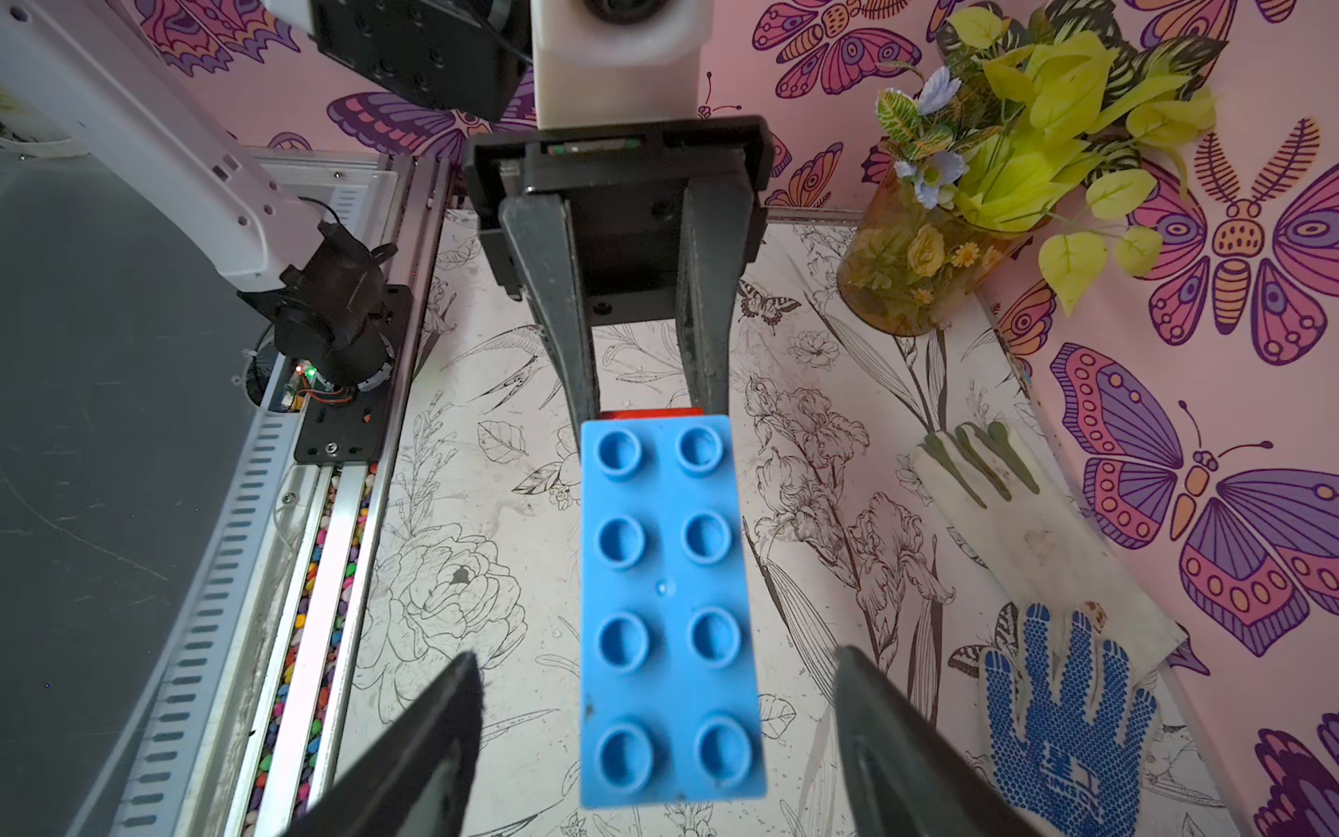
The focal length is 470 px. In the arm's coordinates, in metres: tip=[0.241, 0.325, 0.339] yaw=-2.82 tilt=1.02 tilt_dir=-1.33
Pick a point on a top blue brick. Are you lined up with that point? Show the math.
Top blue brick: at (671, 727)
Spot straight below the gripper: (661, 679)
Gap right in the image ≈ -0.001 m
Gap up in the image ≈ -0.008 m
Image right, in the arm's axes = (cos(yaw), sin(yaw)) = (cos(-2.82), sin(-2.82)) = (-0.949, -0.316)
Image up, in the arm's axes = (-sin(yaw), cos(yaw)) = (0.316, -0.949)
Move = gap right · image right + gap up · image up = -0.001 · (-0.949, -0.316) + (-0.008) · (0.316, -0.949) = (-0.002, 0.008) m
Target = tip + move = (0.241, 0.325) + (-0.002, 0.008) = (0.239, 0.333) m
Length of the move = √((-0.002)² + 0.008²) = 0.008 m
Lined up (within 0.02 m)? 0.008 < 0.02, so yes
